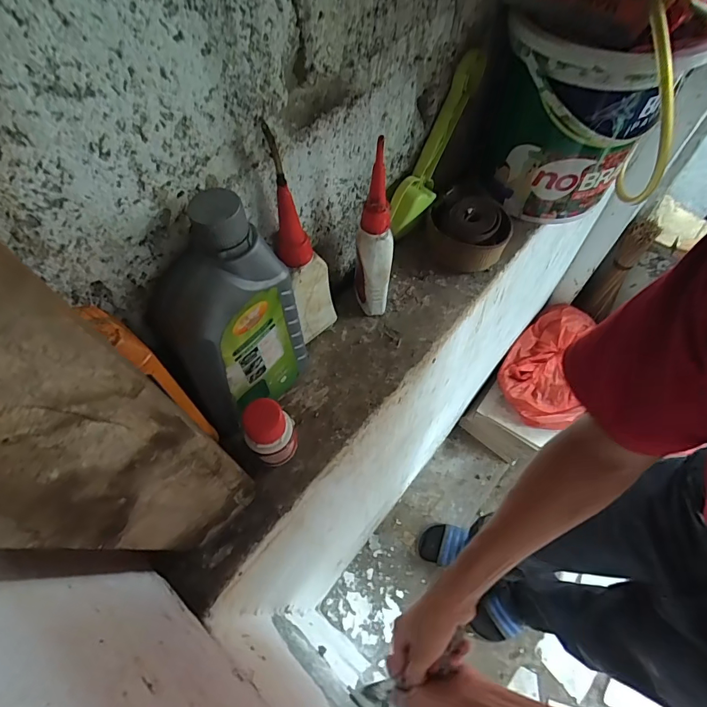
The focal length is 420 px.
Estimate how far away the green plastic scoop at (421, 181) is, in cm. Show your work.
Edges: (485, 54), (393, 237)
Physical span ≈ 23.2 cm
Span in the image = √((485 − 393)² + (237 − 54)²) = 205 px
Distance from the camera = focal length × physical span / span in the image = 420 × 23.2 / 205 = 47.5 cm
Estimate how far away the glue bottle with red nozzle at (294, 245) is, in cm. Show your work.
Edges: (261, 120), (327, 328)
Physical span ≈ 18.9 cm
Span in the image = √((327 − 261)² + (328 − 120)²) = 218 px
Distance from the camera = focal length × physical span / span in the image = 420 × 18.9 / 218 = 36.4 cm
